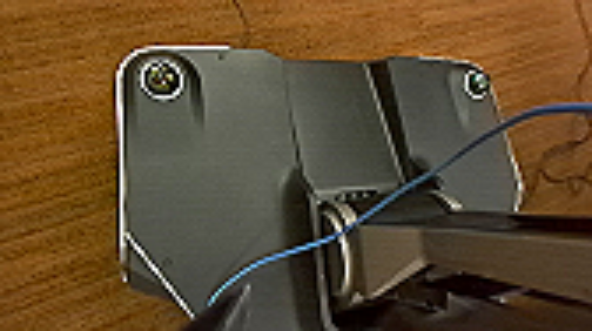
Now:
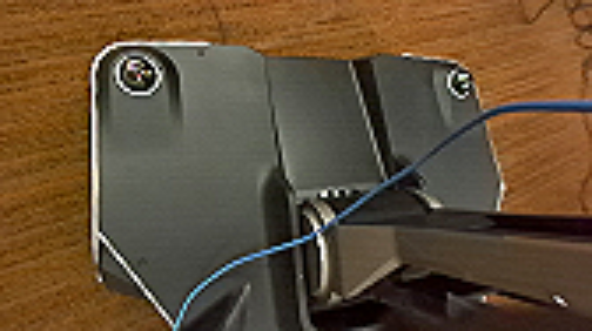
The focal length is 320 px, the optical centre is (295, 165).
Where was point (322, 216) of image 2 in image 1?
[343, 216]
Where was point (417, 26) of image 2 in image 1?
[434, 28]
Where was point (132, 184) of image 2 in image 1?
[157, 186]
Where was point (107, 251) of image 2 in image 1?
[135, 252]
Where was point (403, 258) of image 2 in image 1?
[429, 258]
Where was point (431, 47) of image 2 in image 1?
[447, 48]
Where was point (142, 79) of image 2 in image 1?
[167, 82]
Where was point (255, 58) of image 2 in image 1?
[273, 61]
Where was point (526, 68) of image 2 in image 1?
[540, 67]
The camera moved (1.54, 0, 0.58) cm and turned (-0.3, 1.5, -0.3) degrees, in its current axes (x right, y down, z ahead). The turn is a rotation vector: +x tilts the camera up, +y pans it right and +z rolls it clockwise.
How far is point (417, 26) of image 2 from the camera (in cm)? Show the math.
In image 1: (434, 28)
Lens distortion: small
Corrected for the turn = (434, 28) rotated by (0.3, -1.5, 0.3) degrees = (425, 28)
Parallax in x = 425 - 417 = 8 px, too small to triangulate
Estimated depth ≈ 94.4 cm
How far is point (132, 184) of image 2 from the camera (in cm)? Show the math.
In image 1: (157, 186)
Lens distortion: small
Corrected for the turn = (157, 186) rotated by (0.3, -1.5, 0.3) degrees = (147, 184)
Parallax in x = 147 - 132 = 15 px
Pixels from centre = 147 - 295 = -148 px
Depth = (focal length · move right - pixels from centre · move ahead) / parallax = (320 · 1.54 - (-148) · 0.58) / 15 = (492.8 - (-85.84)) / 15 = 578.64 / 15 = 38.6 cm
